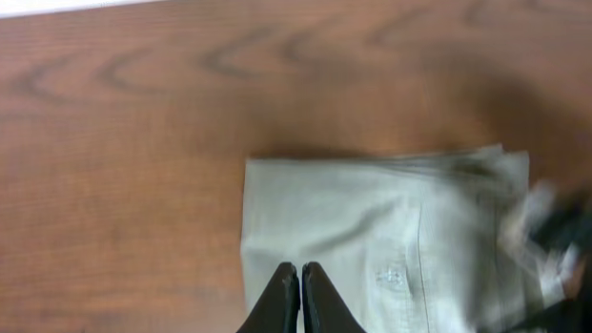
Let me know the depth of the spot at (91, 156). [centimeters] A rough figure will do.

31 cm

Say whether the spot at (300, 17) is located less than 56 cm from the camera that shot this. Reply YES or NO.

YES

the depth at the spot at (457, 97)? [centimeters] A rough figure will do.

35 cm

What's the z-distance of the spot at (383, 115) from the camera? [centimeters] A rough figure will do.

34 cm

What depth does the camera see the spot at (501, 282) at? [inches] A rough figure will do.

11 in

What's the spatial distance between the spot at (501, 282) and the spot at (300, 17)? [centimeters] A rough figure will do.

36 cm

